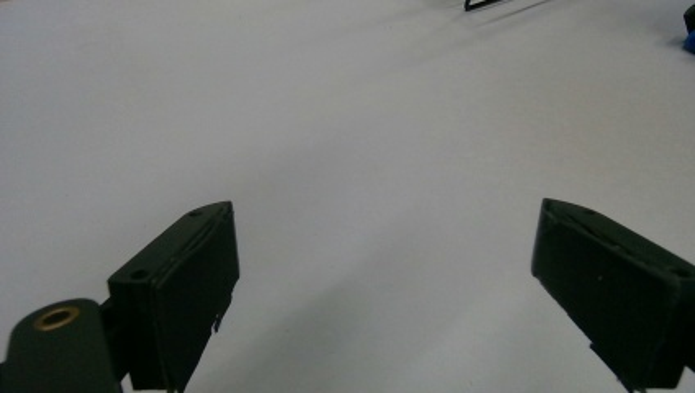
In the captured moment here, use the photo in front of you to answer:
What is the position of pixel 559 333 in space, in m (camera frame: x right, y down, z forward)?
(0.090, 0.058, 0.149)

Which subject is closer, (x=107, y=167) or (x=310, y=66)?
(x=107, y=167)

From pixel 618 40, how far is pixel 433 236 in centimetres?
30.3

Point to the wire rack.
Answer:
[492, 4]

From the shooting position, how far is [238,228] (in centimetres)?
16.8

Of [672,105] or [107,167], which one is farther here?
[672,105]

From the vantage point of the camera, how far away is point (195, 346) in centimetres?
7.3

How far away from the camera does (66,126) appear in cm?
19.9

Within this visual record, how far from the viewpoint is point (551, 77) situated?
0.902 feet

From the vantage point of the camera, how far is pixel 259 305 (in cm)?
14.7

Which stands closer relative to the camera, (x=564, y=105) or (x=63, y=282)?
(x=63, y=282)

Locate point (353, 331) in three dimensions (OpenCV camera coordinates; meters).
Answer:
(0.002, 0.054, 0.143)

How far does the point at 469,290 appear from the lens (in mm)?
158

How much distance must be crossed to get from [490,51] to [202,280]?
0.973 feet

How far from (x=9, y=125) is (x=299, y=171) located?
0.164m

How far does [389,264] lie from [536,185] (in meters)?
0.103

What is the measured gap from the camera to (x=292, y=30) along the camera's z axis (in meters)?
0.286

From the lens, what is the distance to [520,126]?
0.234 meters
